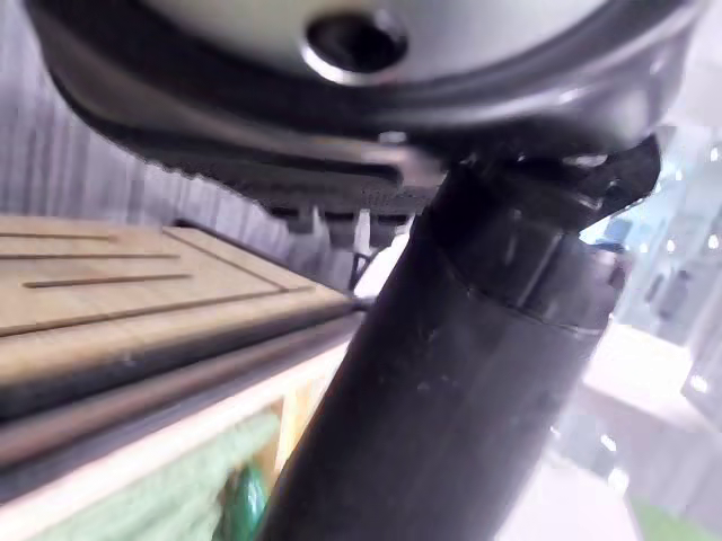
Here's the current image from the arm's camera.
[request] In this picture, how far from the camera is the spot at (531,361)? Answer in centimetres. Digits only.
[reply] 5.8
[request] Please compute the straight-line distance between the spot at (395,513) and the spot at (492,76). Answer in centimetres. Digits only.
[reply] 7.0
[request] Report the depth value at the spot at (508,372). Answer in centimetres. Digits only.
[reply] 5.7
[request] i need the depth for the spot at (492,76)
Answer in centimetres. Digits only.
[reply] 4.1
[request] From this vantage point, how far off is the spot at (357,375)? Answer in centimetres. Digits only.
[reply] 6.3
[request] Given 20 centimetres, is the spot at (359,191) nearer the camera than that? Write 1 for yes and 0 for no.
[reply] 1
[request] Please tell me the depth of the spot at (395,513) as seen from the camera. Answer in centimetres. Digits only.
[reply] 6.1
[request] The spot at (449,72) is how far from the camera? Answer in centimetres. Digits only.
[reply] 4.1
